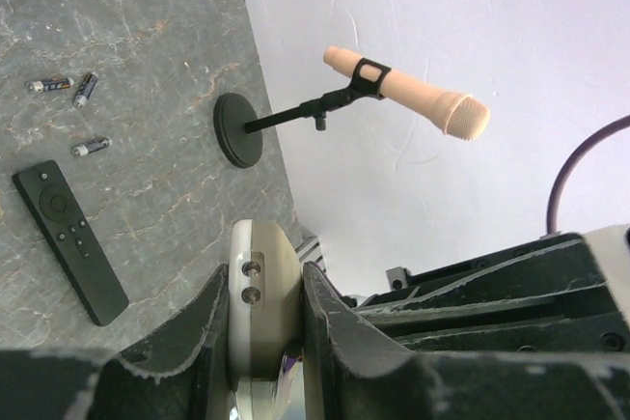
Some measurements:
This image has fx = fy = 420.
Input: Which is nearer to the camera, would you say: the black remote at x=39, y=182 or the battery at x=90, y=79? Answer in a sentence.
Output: Between the black remote at x=39, y=182 and the battery at x=90, y=79, the one closer to the camera is the black remote.
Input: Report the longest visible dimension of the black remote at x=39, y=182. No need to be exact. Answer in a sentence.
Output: Taking its longest dimension, the black remote at x=39, y=182 measures about 6 inches.
